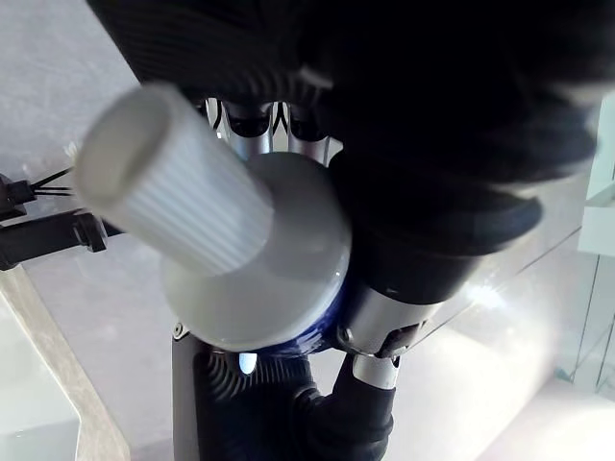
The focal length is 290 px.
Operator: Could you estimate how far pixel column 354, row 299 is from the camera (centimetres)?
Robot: Around 9 cm
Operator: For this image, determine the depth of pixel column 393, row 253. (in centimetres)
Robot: Around 7 cm
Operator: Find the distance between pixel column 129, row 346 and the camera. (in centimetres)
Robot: Around 45 cm
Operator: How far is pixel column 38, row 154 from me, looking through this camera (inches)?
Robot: Around 14 in
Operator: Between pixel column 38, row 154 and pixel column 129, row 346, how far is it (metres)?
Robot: Around 0.29 m
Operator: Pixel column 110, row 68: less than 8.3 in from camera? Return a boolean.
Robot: False
